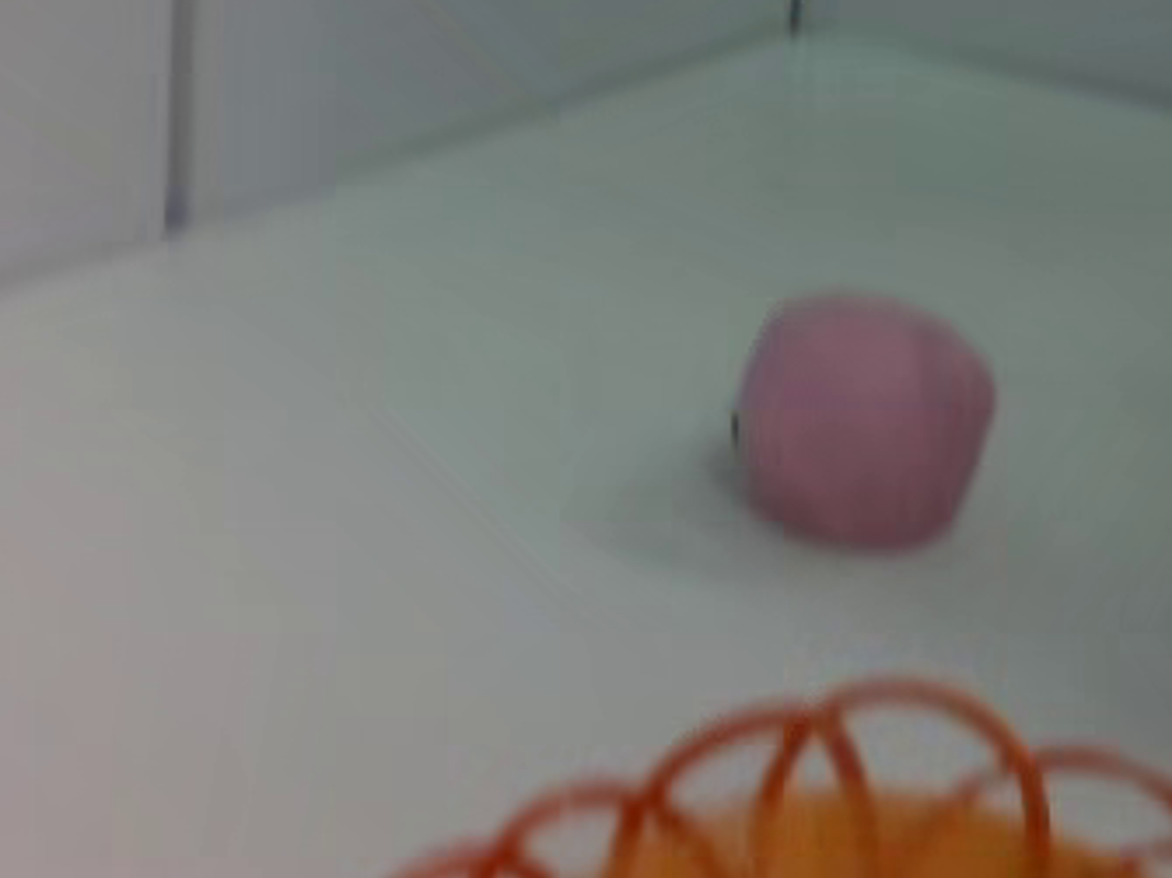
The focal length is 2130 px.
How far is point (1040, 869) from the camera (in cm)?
31.8
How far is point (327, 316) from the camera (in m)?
0.548
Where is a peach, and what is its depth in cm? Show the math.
Position in the image: (865, 414)
Opposite edges: (738, 382), (977, 462)
Size in the image = √((977 − 738)² + (462 − 382)²) = 252 px
Actual size ≈ 5.4 cm
Distance from the camera = focal length × actual size / size in the image = 2130 × 5.4 / 252 = 45.6 cm
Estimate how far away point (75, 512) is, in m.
0.439
